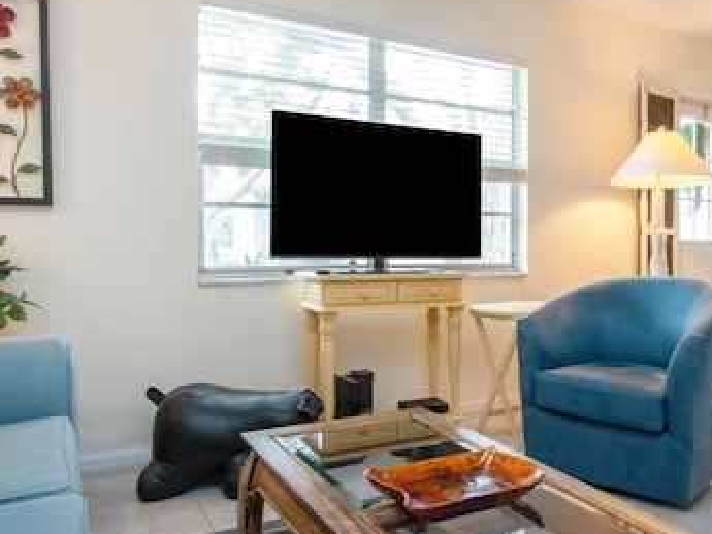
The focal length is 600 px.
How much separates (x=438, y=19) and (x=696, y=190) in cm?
254

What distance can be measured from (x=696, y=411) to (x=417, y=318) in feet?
4.91

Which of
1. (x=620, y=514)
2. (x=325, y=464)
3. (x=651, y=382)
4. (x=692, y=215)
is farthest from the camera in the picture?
(x=692, y=215)

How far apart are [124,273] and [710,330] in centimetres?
232

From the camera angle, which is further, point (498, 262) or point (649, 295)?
point (498, 262)

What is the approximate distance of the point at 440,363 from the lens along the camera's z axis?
10.9 ft

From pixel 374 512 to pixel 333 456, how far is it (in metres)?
0.34

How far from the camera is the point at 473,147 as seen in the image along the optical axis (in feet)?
10.1

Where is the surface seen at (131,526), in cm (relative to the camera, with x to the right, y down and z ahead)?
(-76, 89, 207)

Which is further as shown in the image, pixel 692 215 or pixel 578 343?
pixel 692 215

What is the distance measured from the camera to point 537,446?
95.9 inches

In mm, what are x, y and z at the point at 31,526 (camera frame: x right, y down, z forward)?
(-590, 476, 1113)

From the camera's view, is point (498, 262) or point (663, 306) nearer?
point (663, 306)

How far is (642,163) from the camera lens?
3.03 metres

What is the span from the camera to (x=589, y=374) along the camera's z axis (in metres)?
2.33

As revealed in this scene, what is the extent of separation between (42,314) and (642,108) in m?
3.69

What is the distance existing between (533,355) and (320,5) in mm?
1959

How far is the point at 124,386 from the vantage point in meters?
2.61

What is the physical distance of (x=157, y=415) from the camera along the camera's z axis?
241 cm

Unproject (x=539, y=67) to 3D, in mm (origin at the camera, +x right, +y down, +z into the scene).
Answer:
(1109, -1200, 3585)

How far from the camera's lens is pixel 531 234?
357cm

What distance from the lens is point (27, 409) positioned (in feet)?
6.00

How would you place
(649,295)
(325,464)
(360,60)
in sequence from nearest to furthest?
(325,464) < (649,295) < (360,60)
